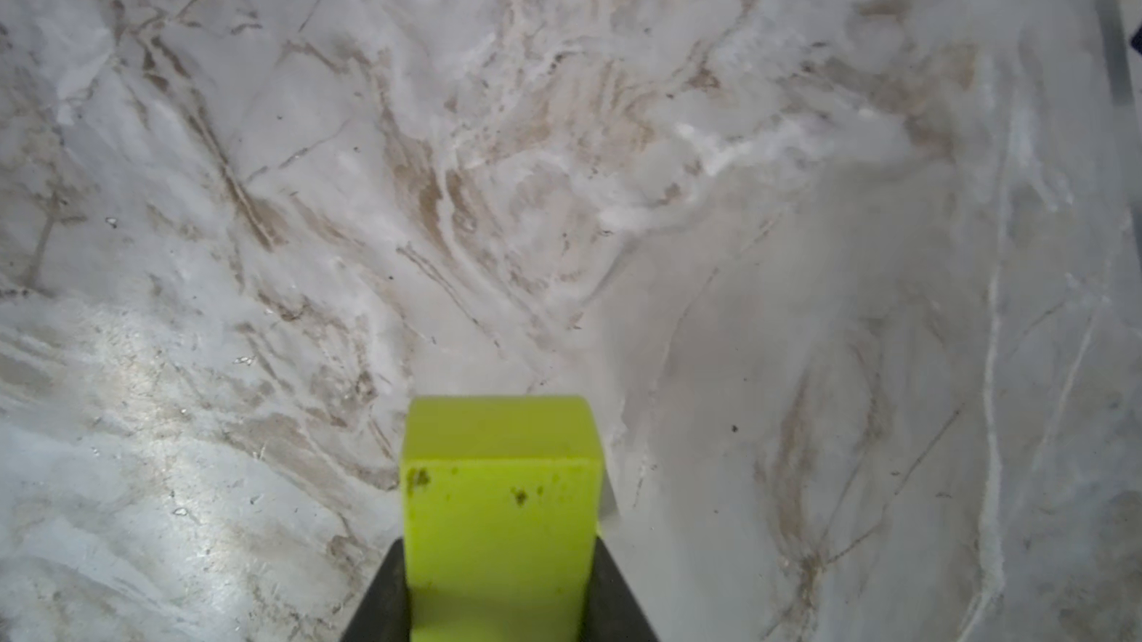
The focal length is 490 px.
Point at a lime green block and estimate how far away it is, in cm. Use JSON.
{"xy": [501, 460], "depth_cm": 7.2}
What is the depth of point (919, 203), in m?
0.215
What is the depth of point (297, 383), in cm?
18.7
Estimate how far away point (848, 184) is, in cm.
21.0
